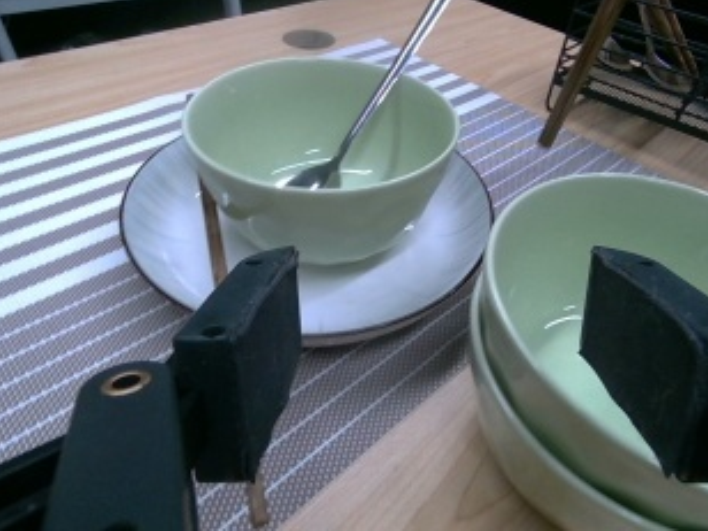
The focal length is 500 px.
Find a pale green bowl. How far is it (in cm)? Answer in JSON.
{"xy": [270, 118], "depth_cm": 26.2}
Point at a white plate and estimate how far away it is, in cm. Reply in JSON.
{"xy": [364, 297], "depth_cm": 23.5}
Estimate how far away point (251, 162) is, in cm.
25.8
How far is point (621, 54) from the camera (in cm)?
38.8
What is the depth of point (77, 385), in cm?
19.7
